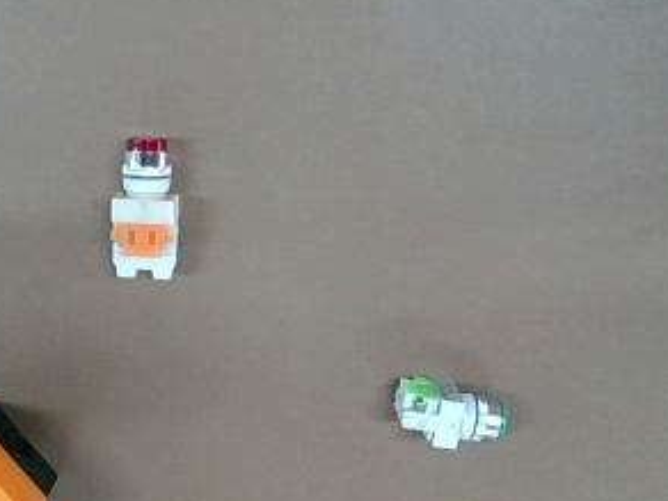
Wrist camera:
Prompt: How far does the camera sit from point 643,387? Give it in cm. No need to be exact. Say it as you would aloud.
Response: fifty-seven centimetres

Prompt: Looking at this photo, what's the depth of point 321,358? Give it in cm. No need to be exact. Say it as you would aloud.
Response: fifty-six centimetres

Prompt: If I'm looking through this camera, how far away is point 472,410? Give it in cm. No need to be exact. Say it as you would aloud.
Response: fifty-four centimetres

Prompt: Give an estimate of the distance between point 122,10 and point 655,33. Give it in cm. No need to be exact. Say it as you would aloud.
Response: thirty-one centimetres

